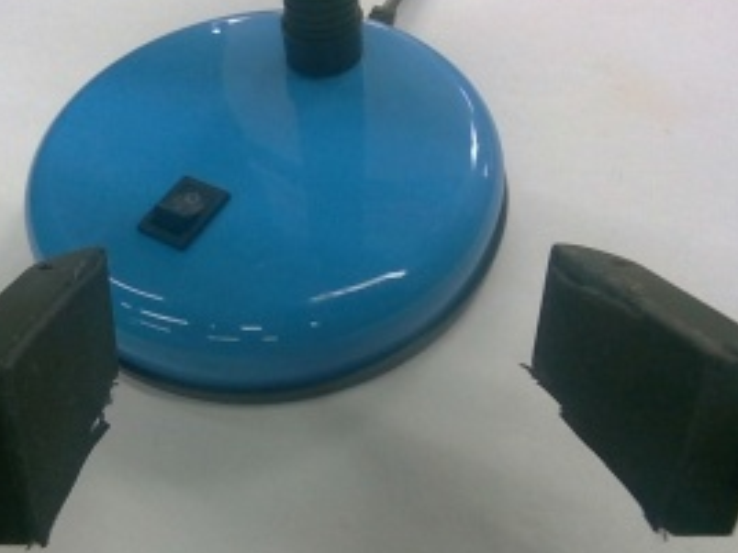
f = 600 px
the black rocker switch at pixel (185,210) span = 2.0 cm.
